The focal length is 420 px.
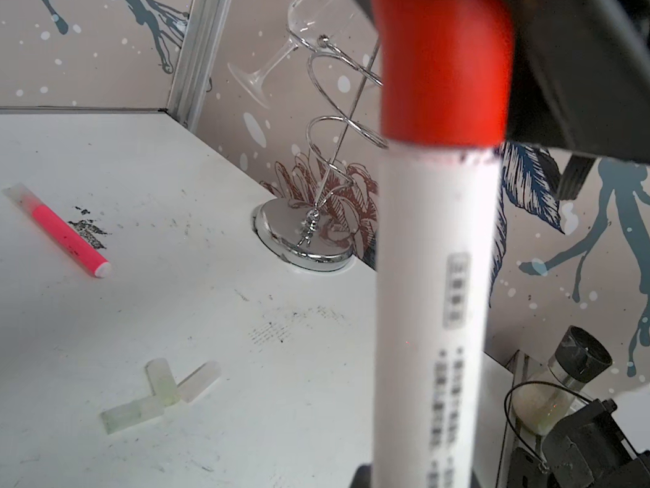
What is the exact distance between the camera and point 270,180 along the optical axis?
800mm

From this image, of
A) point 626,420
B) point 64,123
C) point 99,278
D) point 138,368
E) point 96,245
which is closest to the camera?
point 626,420

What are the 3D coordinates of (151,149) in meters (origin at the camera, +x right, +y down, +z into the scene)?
(-0.240, -0.128, 0.674)

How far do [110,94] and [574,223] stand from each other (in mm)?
735

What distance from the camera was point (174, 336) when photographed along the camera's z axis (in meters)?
0.424

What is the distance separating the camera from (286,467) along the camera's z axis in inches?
14.05

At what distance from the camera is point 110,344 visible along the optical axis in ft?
1.291

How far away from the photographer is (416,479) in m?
0.057

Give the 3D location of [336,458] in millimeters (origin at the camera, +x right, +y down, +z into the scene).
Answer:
(14, 178, 378)

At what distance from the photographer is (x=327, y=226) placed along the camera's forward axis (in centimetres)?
67.0

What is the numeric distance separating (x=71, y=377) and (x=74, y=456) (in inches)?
2.44

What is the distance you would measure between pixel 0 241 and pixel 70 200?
0.295ft

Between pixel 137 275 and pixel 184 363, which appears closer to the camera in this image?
pixel 184 363

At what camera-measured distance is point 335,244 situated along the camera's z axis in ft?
2.106

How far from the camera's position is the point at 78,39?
66.2 centimetres

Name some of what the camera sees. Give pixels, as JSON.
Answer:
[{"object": "red pen cap", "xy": [437, 42]}, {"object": "white pen", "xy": [430, 331]}]

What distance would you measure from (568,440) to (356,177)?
49.3 cm

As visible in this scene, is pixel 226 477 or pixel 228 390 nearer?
pixel 226 477
